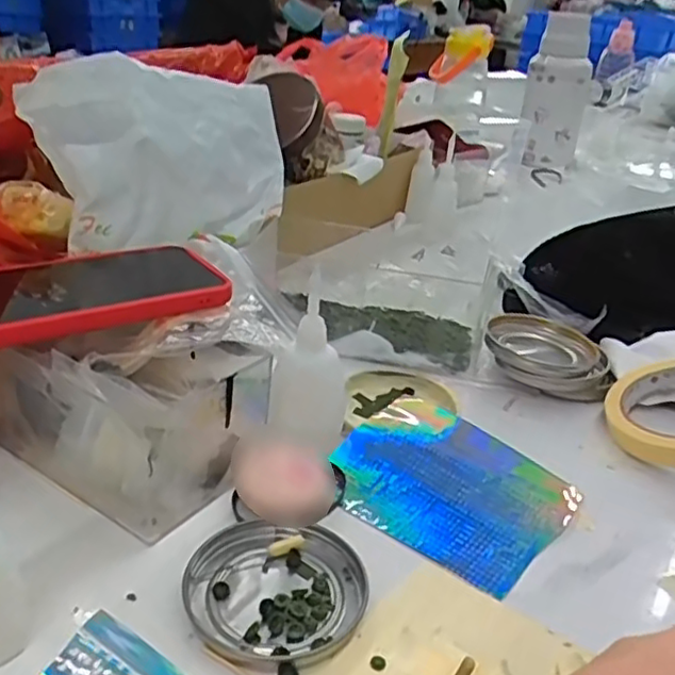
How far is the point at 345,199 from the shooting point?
2.239 feet

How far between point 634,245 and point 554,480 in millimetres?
327

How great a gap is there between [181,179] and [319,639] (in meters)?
0.315

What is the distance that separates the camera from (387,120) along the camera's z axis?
2.434 feet

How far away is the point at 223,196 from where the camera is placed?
513 mm

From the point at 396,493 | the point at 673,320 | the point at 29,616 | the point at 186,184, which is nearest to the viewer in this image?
the point at 29,616

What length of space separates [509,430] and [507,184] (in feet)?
2.148

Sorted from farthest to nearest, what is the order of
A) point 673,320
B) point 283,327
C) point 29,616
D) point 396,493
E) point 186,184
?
point 673,320, point 186,184, point 283,327, point 396,493, point 29,616

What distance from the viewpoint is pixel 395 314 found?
569mm

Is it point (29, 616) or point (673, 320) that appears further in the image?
point (673, 320)

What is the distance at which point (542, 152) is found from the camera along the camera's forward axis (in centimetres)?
118.1

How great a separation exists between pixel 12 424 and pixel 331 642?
20.9 cm

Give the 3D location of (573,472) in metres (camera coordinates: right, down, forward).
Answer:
(0.139, 0.079, 0.410)

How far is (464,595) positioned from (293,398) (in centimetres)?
13.7

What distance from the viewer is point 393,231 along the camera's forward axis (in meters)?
0.797

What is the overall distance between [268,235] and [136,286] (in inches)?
4.76

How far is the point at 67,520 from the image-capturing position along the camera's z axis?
34.3 cm

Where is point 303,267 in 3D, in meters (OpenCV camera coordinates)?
(-0.029, -0.060, 0.595)

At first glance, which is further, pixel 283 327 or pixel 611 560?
pixel 283 327

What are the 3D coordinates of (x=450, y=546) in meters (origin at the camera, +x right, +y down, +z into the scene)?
(0.057, 0.105, 0.349)

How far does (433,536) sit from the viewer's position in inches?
13.94

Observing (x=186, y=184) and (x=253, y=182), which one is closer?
(x=186, y=184)

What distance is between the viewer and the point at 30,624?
270 mm
